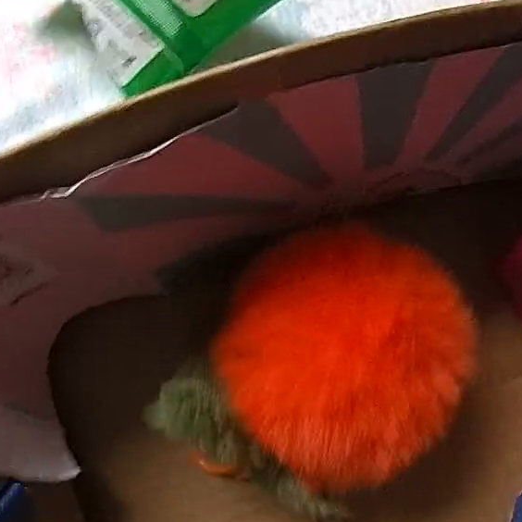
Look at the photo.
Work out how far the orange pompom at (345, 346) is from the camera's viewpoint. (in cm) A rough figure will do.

13

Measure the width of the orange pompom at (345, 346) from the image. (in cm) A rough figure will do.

7

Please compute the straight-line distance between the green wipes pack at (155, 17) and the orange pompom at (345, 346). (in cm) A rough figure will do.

13

